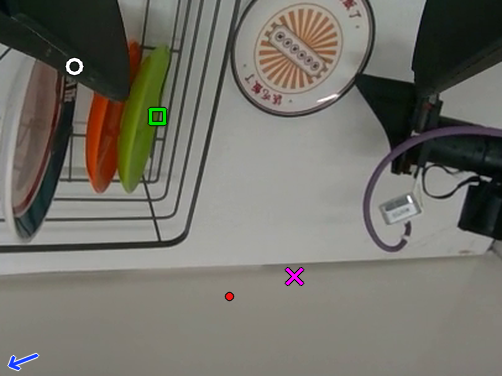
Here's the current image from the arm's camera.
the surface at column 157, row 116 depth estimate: 504mm
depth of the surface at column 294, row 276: 788mm
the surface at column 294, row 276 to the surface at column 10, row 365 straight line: 411mm
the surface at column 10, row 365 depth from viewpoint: 561mm
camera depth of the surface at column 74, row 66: 107mm
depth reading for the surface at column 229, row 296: 722mm
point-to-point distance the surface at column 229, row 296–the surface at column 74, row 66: 641mm
